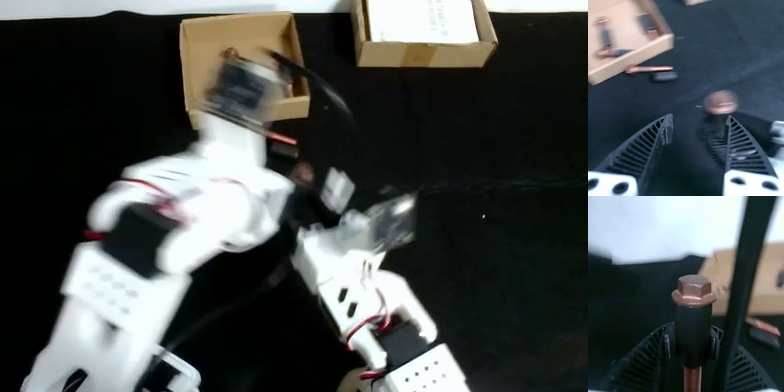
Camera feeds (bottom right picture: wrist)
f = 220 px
**depth from camera for the sleeve at (692,328)**
0.109 metres

**Please determine how far apart the spot at (719,318) and the sleeve at (692,328) are.**
0.224 metres

**The bolt at (693,292) to the spot at (688,360), how far?**
0.039 metres

**depth from camera for the bolt at (693,292)**
0.105 metres

**In this picture, how far from the camera is the spot at (636,337)?**
0.363 metres

**Which of these two is further from the camera: the spot at (606,325), the spot at (599,231)?**
the spot at (599,231)

**Estimate how far from the lens the spot at (688,360) is.**
0.118 metres

**How much distance lies between the spot at (607,336) and the spot at (606,325), point to point?**
0.030 metres

